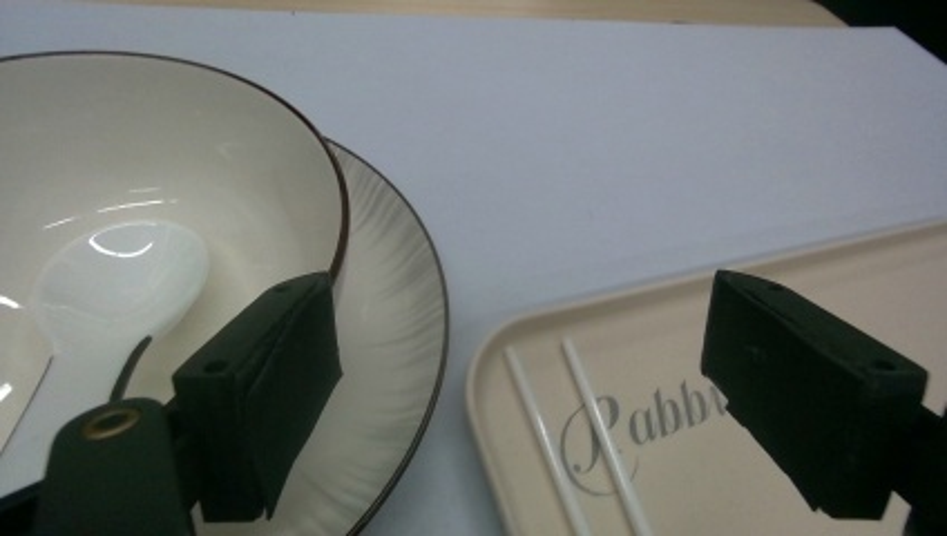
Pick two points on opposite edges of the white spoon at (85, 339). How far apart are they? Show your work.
Physical size ≈ 3.6 cm
Endpoints: (35, 295), (120, 371)
Apparent size = √((120 − 35)² + (371 − 295)²) = 114 px
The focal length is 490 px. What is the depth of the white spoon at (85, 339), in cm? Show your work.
Distance = focal length × physical size / apparent size = 490 × 3.6 / 114 = 15.5 cm
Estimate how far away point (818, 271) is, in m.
0.251
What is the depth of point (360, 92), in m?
0.264
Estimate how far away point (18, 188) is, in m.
0.136
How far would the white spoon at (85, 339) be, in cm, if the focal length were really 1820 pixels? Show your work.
Distance = focal length × physical size / apparent size = 1820 × 3.6 / 114 = 57.5 cm
